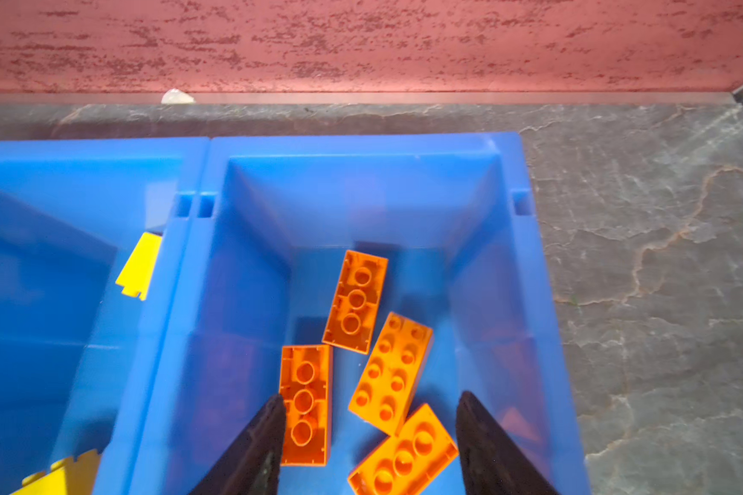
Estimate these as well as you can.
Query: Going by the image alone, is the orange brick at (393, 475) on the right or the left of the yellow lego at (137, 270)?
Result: right
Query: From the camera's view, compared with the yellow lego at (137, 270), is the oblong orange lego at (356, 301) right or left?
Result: right
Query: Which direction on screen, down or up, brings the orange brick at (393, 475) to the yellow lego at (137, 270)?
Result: up
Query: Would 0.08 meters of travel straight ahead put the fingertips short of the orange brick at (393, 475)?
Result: No.
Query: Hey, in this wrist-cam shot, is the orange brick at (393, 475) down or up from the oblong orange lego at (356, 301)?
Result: down
